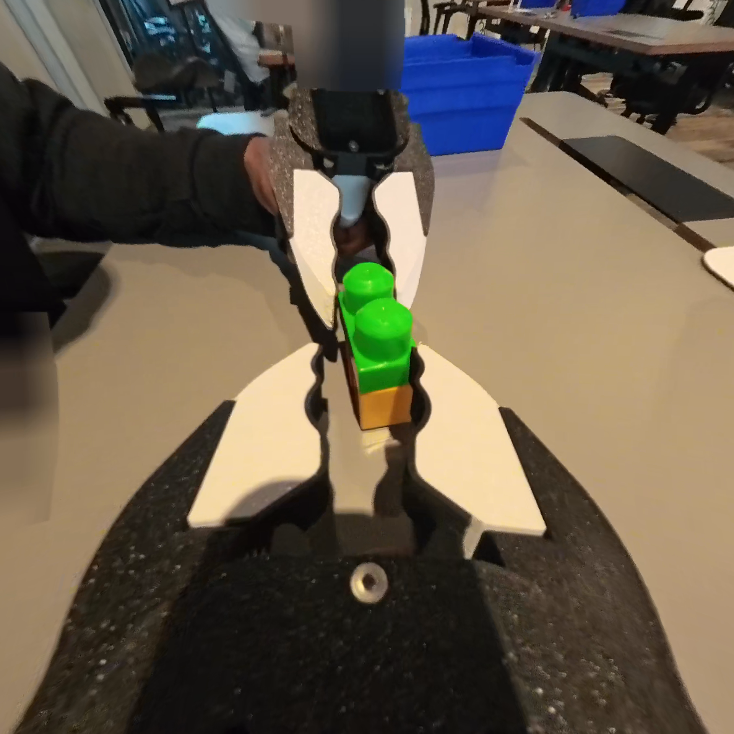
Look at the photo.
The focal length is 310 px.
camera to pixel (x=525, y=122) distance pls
21.7 inches
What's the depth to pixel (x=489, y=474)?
2.8 inches
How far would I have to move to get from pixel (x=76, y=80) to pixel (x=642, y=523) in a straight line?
142.4 inches
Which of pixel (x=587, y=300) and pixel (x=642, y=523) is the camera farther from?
pixel (x=587, y=300)
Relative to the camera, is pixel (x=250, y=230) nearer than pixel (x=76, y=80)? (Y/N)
Y
